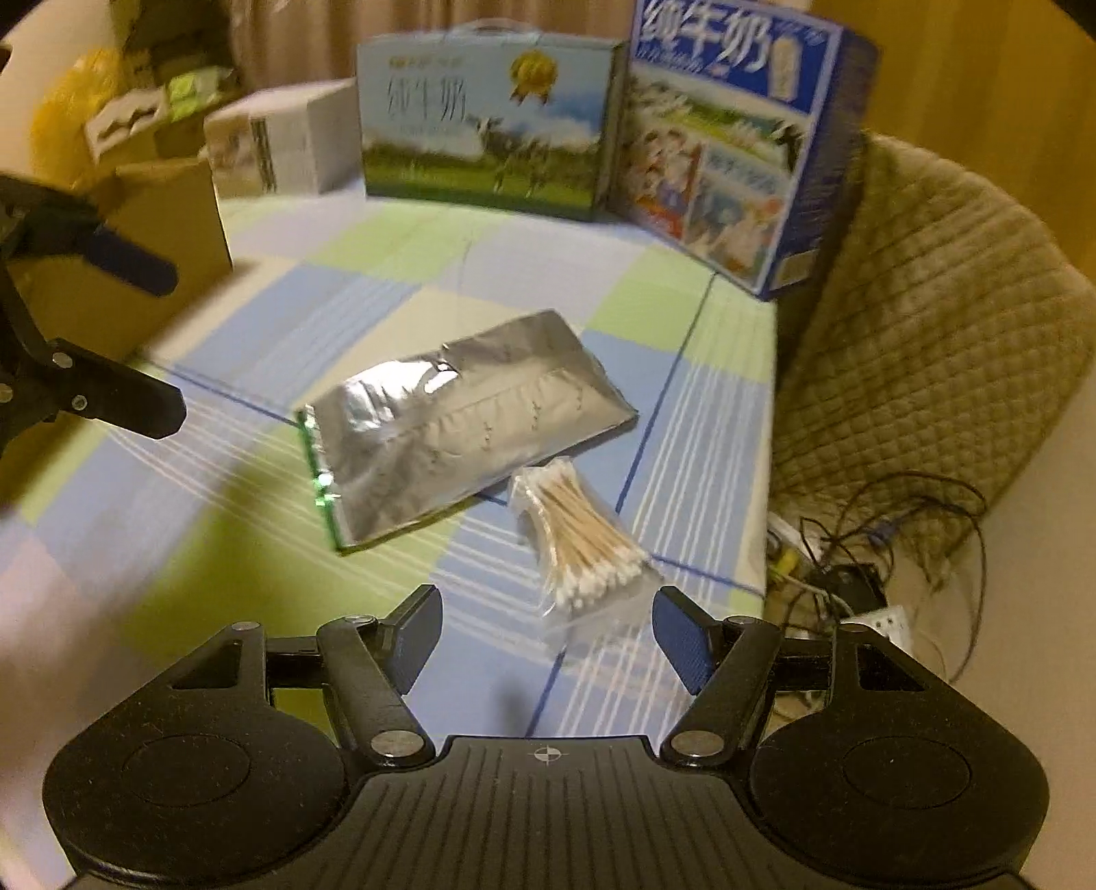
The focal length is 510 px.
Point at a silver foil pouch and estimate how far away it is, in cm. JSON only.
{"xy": [409, 437], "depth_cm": 24.8}
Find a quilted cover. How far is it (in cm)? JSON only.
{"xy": [945, 347], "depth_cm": 45.5}
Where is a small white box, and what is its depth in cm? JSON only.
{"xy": [283, 140], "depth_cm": 46.1}
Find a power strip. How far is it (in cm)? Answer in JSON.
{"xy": [892, 619], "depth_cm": 49.0}
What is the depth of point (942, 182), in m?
0.347
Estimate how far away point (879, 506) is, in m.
0.623
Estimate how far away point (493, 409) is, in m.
0.265
